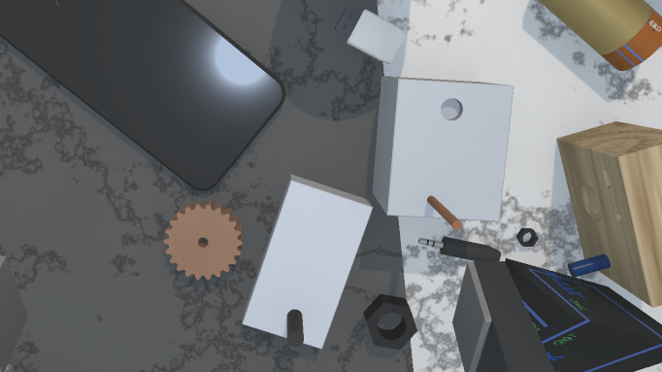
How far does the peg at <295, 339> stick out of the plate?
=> approx. 2.8 cm
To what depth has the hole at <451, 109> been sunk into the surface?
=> approx. 0.6 cm
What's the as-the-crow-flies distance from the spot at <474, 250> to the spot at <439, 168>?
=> approx. 7.7 cm
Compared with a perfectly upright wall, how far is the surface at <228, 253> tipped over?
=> approx. 89°
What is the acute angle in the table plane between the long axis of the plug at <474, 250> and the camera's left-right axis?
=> approx. 12°
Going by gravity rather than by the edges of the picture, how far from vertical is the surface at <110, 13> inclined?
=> approx. 90°
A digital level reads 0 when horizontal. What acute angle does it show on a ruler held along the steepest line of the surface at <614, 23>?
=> approx. 22°
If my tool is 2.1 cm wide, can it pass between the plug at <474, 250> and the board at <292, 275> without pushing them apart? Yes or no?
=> yes
